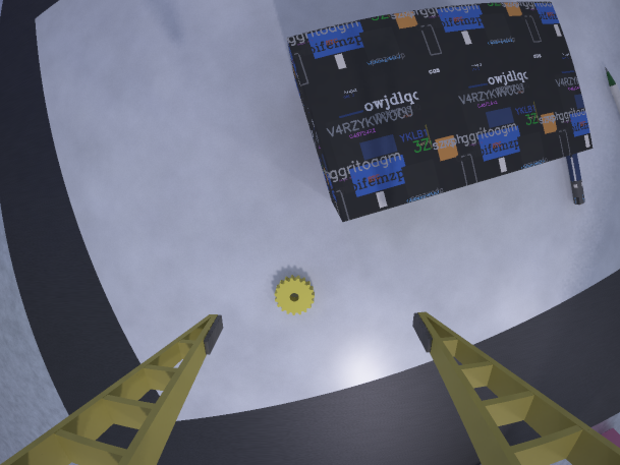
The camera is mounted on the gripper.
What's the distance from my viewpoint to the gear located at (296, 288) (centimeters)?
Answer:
22.8 cm
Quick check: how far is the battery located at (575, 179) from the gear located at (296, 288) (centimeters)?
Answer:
23.7 cm
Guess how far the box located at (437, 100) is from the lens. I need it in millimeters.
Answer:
132 mm
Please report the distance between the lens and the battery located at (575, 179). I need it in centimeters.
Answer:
21.0 cm
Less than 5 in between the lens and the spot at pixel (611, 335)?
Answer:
Nope
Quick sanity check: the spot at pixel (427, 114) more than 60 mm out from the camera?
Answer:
Yep
